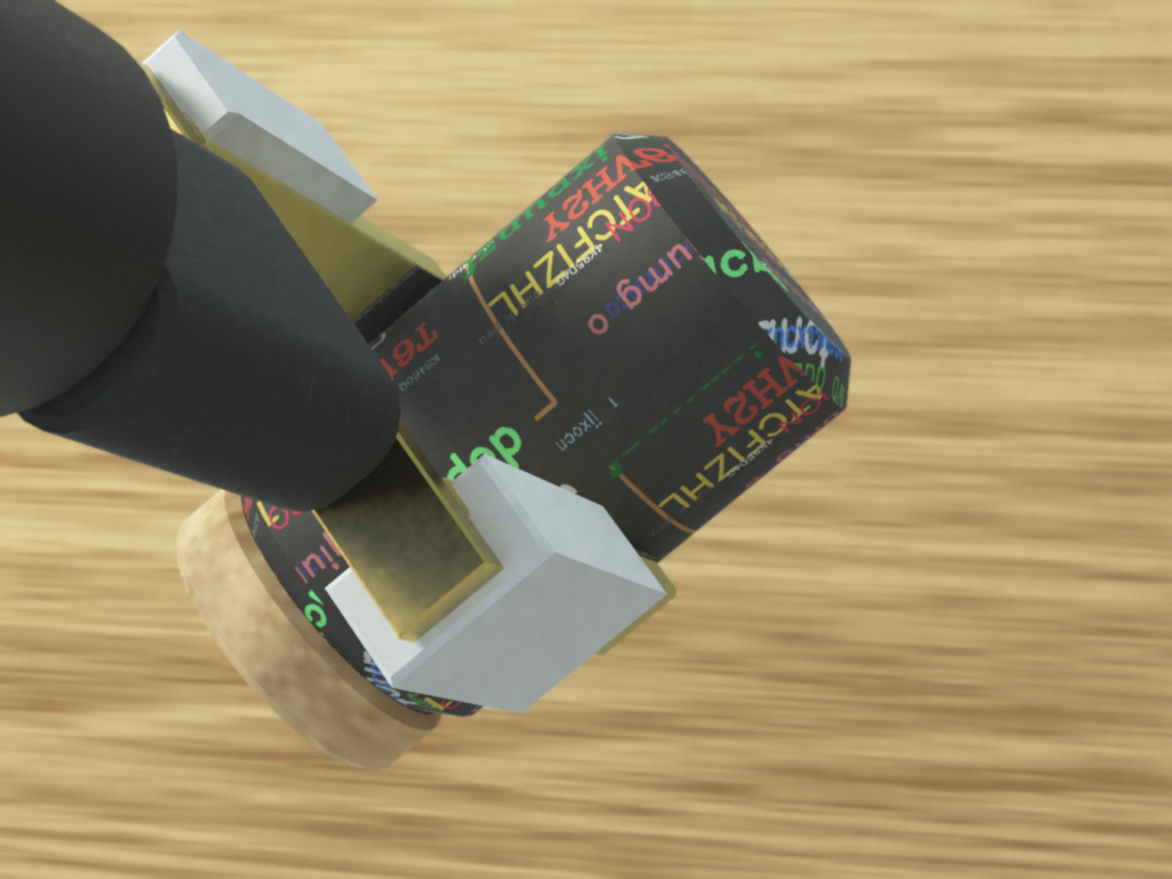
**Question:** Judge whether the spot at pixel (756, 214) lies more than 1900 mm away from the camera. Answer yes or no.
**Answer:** no

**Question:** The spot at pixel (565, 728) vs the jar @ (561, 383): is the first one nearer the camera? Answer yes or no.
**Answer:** no

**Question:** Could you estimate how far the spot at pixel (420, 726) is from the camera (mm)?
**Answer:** Looks like 436 mm.

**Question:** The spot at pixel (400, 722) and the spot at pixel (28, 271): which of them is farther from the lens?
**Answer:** The spot at pixel (400, 722) is deeper.

